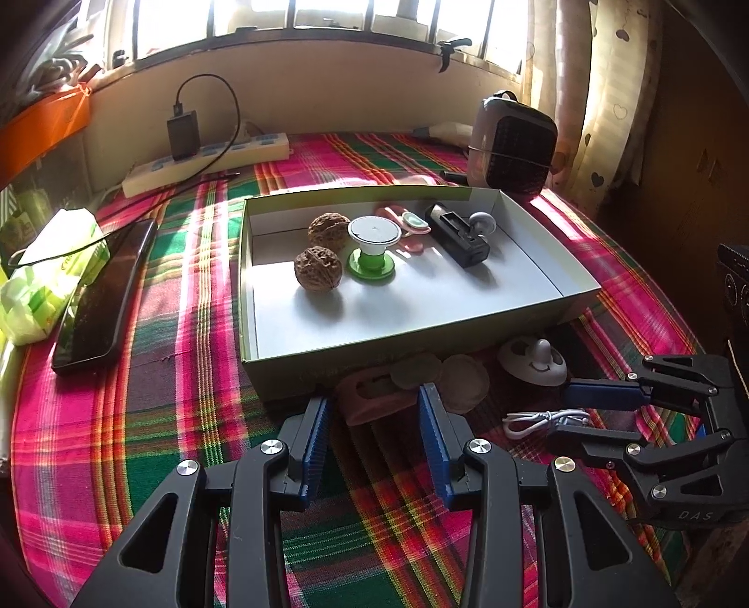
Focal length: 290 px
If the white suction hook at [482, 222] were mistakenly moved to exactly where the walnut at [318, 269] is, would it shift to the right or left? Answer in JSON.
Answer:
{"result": "left"}
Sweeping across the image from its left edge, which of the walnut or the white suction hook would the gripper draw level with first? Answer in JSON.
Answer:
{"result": "the walnut"}
